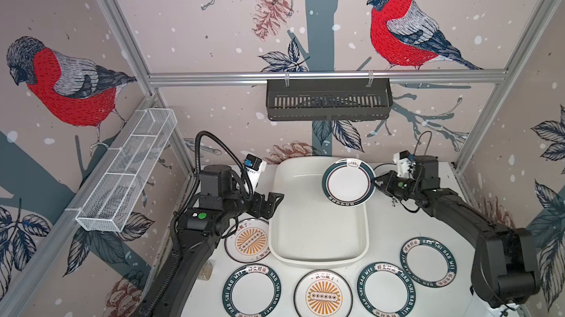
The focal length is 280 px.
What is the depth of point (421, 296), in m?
0.878
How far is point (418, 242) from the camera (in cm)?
98.4
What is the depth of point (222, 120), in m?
1.096
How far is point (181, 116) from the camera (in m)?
1.080
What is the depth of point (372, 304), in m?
0.851
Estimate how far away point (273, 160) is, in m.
1.255
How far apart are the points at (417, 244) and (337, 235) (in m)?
0.277
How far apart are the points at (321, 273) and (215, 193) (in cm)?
47.9
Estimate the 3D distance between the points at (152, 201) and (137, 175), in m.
0.315
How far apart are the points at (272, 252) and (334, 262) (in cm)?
19.3
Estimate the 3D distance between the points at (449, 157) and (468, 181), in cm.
13.1
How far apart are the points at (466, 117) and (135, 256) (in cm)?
127.3
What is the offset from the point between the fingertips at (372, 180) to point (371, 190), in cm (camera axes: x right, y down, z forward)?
-0.8, 3.3, -1.9
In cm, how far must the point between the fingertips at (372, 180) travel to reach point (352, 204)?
10.9
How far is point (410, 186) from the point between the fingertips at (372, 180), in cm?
15.8
